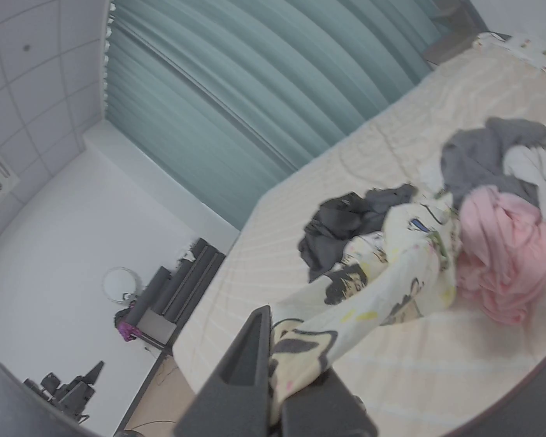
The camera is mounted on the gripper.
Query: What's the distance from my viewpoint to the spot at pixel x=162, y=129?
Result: 209.0 cm
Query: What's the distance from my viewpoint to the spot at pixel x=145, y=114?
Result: 198.7 cm
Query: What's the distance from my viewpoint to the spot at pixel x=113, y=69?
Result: 159.4 cm
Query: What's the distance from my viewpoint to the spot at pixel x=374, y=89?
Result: 108.9 cm
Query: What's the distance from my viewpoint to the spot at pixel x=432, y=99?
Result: 52.1 cm
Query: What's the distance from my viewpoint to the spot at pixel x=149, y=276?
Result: 253.1 cm
